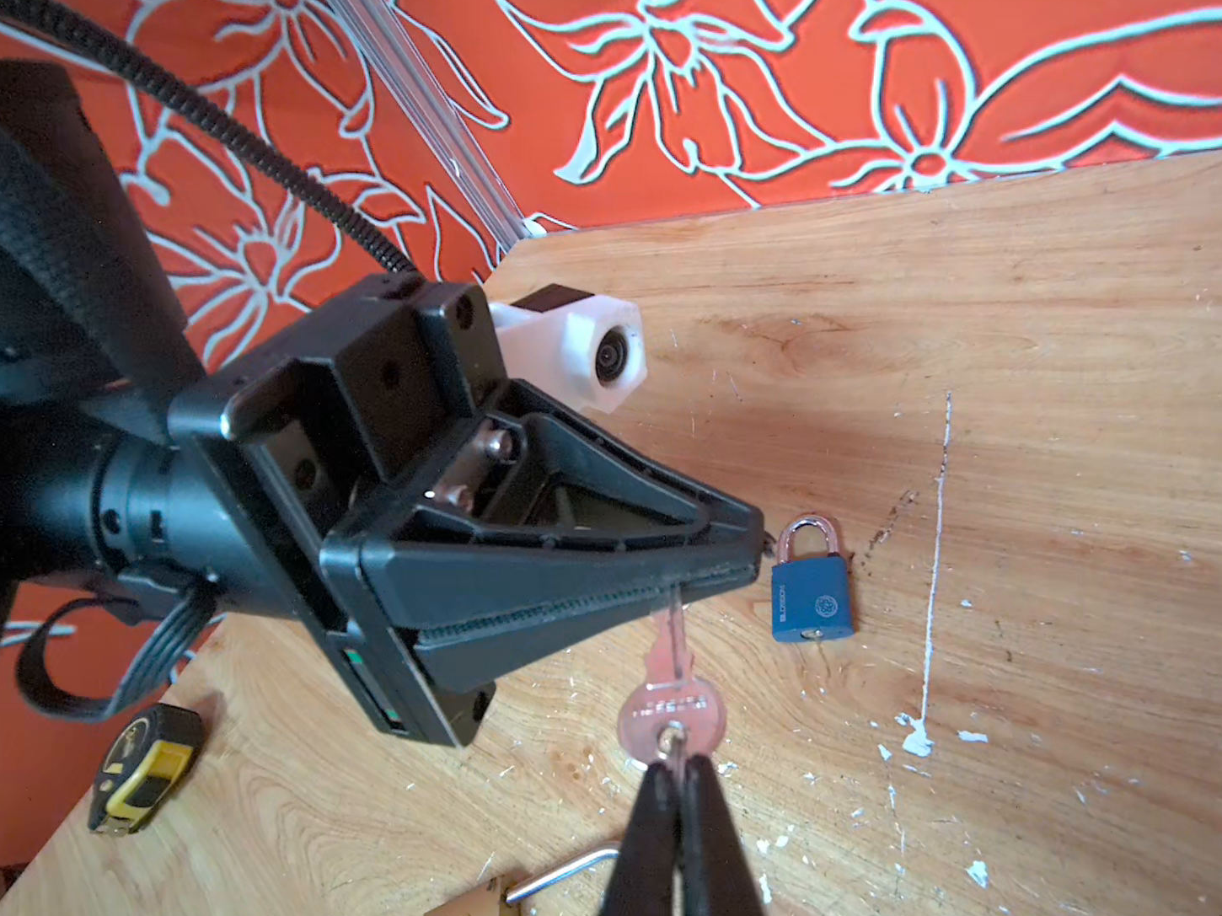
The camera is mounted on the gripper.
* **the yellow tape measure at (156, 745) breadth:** 5 cm.
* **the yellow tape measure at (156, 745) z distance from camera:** 39 cm.
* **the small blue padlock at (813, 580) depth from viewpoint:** 28 cm.
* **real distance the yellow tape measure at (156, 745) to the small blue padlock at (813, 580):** 46 cm.
